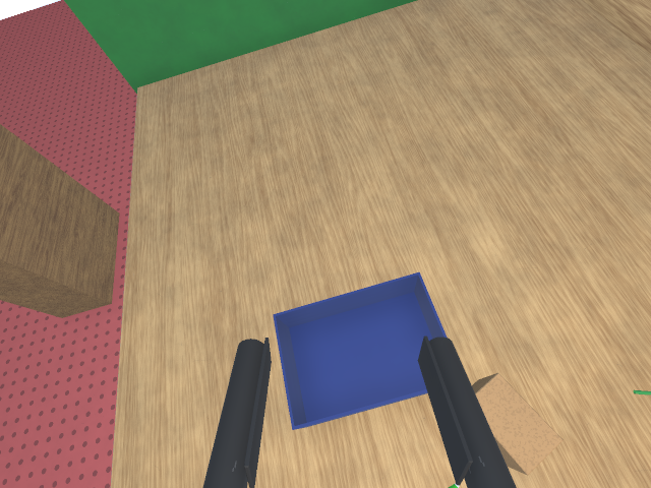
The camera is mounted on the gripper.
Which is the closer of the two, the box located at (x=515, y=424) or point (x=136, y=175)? the box located at (x=515, y=424)
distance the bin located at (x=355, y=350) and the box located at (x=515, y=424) 19.4 centimeters
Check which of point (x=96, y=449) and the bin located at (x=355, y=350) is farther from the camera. point (x=96, y=449)
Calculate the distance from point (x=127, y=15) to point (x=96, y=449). 154.5 centimeters
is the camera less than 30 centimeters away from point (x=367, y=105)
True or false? false
